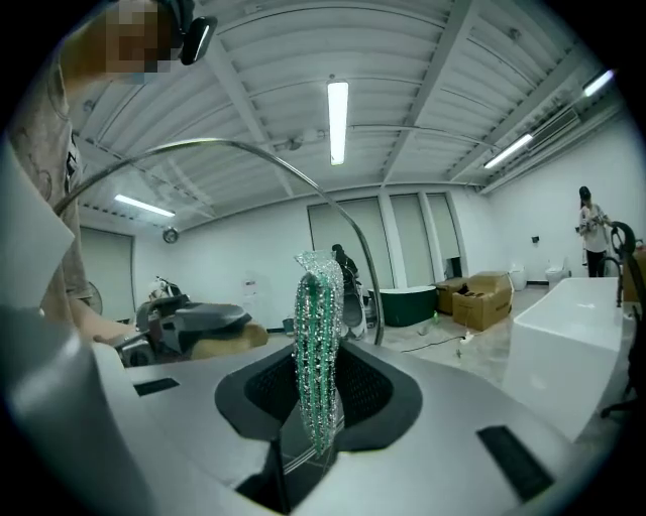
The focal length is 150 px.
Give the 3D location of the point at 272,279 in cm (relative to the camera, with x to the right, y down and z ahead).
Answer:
(-107.2, 35.1, 312.9)

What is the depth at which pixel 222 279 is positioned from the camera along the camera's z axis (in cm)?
316.9

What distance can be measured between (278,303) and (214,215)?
265.0cm

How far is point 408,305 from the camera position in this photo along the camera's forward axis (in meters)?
2.33

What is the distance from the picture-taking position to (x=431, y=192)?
122.27 inches

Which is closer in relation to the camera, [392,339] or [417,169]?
[392,339]

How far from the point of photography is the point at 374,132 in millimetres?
1779

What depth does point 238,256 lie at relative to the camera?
3198 millimetres

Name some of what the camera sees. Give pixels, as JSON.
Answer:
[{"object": "green scrubber", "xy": [316, 323]}]

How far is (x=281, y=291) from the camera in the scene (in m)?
3.10

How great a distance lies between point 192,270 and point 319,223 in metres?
3.45

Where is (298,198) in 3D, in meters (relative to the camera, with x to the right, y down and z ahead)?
(-0.543, -1.463, 3.228)

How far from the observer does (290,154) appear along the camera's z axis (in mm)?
2085

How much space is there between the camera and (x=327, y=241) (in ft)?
10.65

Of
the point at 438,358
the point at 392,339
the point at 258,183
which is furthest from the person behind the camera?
the point at 258,183

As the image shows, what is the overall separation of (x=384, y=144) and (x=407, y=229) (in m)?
1.87

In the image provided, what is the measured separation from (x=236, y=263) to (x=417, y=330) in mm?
3774
